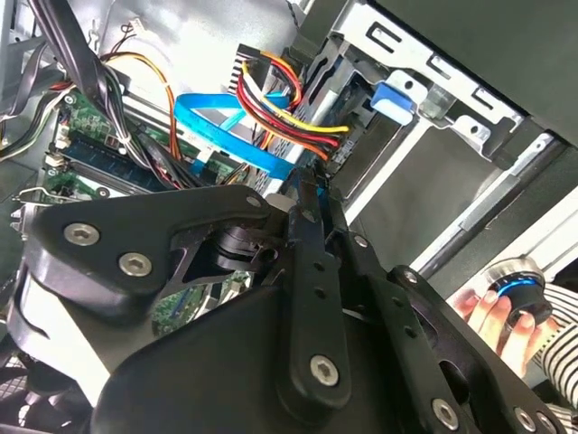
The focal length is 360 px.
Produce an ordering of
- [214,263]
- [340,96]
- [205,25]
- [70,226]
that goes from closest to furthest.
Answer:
[70,226], [214,263], [340,96], [205,25]

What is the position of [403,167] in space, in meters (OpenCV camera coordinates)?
(0.086, -0.036, 0.267)

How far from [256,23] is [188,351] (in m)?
0.263

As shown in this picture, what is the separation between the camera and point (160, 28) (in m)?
0.265

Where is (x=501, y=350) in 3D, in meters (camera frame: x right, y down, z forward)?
(0.233, 0.147, 0.385)

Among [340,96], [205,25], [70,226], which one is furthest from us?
[205,25]

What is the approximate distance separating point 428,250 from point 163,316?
341mm

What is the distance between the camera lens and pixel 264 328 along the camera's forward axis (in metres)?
0.074

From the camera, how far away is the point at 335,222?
13.1 cm

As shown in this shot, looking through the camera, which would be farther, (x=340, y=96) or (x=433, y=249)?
(x=433, y=249)

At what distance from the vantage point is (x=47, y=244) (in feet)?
0.209

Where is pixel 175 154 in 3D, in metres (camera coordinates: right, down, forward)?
(-0.080, -0.044, 0.258)

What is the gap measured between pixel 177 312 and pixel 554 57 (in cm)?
38.9

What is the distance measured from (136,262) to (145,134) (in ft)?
0.638

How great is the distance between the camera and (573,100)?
12.7cm

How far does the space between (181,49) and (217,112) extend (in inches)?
2.13

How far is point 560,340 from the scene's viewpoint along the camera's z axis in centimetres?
65.1

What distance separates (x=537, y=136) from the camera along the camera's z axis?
13.9cm

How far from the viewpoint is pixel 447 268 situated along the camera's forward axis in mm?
171

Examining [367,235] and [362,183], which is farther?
[367,235]

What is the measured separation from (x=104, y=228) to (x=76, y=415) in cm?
32.9

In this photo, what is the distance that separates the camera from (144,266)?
7.0 centimetres

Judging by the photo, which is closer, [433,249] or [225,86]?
[433,249]
